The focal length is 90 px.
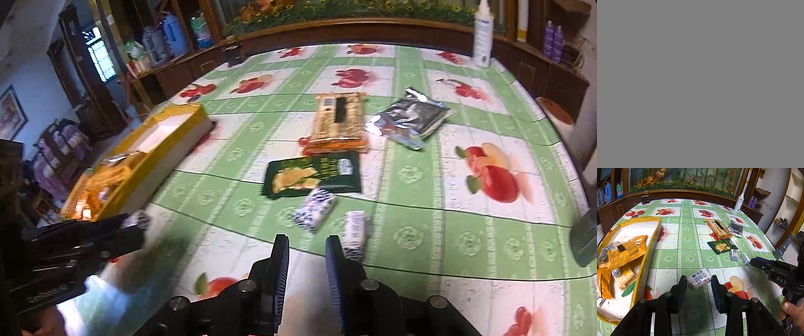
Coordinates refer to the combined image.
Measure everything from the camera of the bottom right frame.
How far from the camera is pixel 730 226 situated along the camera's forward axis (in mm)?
332

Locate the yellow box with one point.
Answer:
[649, 252]

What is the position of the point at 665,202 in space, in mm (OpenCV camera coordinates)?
(-224, -320, 469)

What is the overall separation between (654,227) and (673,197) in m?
1.053

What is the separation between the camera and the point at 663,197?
979 millimetres

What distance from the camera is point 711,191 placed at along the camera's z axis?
1.109 m

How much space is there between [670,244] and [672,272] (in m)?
0.087

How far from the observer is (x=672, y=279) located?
0.166 metres

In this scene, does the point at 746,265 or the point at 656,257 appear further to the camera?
the point at 746,265

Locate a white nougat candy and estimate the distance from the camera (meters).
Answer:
(699, 280), 0.112 meters

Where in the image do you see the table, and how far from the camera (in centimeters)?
(688, 241), 25.2 centimeters

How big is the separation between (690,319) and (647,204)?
0.612 meters

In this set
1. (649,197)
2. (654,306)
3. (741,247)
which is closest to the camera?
(654,306)

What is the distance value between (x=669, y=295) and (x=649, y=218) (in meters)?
0.258

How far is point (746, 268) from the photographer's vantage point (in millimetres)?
226

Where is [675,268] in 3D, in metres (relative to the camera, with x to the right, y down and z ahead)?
(-0.054, 0.037, 0.184)

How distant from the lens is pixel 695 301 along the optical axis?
144mm

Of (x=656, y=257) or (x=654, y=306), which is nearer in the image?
(x=654, y=306)

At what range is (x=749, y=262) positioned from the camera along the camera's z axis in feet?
0.729

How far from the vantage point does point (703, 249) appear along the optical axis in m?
0.241
